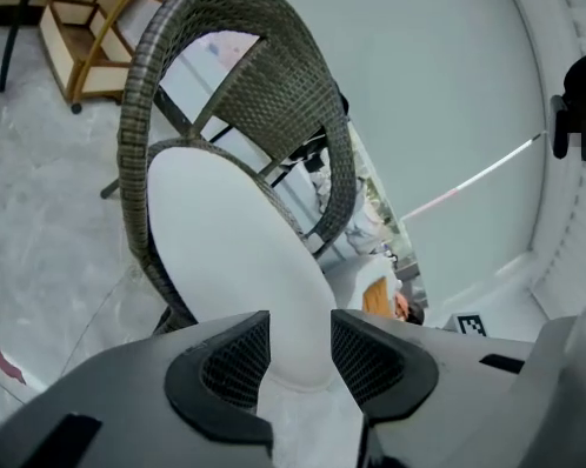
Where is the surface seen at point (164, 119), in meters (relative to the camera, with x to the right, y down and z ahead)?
(-0.662, -0.576, 0.693)

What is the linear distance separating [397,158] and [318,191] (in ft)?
1.85

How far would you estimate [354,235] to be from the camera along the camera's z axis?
104.3 cm

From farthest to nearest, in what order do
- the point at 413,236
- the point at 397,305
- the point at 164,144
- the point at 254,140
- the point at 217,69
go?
the point at 397,305
the point at 413,236
the point at 217,69
the point at 254,140
the point at 164,144

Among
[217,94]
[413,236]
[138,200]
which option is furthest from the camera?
[413,236]

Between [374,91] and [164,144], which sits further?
[374,91]

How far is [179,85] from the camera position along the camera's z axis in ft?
1.98

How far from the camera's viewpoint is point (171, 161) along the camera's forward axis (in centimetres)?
19.0

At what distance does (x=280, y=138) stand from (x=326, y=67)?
21.6cm

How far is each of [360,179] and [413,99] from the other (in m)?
0.57

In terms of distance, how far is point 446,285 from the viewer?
1684 mm

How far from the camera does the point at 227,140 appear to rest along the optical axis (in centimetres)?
77.7

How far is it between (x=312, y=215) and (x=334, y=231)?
0.53 meters

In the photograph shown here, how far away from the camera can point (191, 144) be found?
27.8cm

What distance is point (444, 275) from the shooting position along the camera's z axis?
158.2 centimetres

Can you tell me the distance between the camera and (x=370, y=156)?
3.155 feet

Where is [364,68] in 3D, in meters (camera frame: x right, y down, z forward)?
(0.367, -0.856, 0.672)

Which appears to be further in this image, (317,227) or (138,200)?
(317,227)

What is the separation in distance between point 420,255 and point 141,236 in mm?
1837

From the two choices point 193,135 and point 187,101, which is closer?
point 193,135

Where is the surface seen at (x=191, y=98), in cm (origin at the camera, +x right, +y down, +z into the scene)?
(-48.9, -63.9, 64.9)

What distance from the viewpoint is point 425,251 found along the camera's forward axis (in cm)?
138.0

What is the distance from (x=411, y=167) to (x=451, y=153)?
323mm
